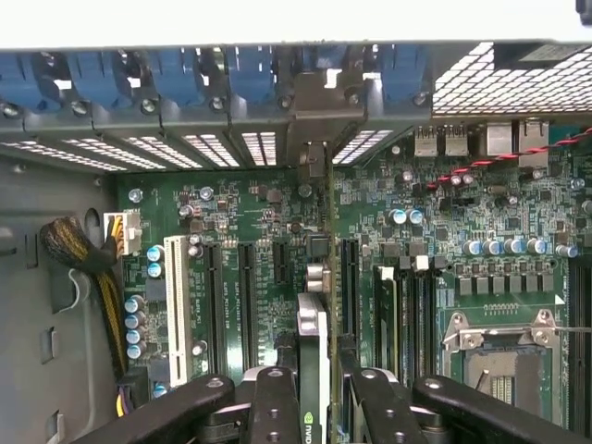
Of pixel column 90, row 149 and pixel column 563, row 257, which is a longer way from the camera? Return JSON. Answer: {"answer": "pixel column 563, row 257"}
What distance separates the perforated slot covers at column 167, row 149 from the camera (centimetres)? Return JSON. Answer: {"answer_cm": 14.5}
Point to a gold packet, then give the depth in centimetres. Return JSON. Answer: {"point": null, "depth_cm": null}
